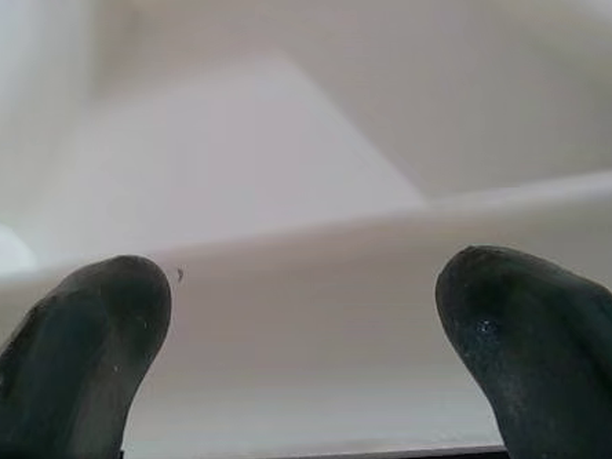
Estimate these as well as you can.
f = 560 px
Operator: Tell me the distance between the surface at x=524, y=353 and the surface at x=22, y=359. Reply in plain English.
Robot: That's roughly 0.065 m.
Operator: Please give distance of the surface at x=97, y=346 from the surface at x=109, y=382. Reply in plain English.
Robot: Best guess: 0.007 m.
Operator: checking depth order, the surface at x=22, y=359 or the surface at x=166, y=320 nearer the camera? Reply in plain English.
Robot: The closer one is the surface at x=22, y=359.
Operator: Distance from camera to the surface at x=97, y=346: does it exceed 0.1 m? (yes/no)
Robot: no
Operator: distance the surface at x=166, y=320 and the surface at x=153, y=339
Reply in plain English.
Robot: Roughly 0.006 m.
